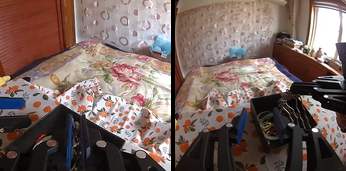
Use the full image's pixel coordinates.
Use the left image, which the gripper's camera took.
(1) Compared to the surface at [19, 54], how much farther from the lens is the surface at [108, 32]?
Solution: 102.4 centimetres
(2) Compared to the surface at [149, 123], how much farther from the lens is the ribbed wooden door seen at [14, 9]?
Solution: 18.7 centimetres
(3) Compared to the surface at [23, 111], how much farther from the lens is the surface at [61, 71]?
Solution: 61.9 centimetres
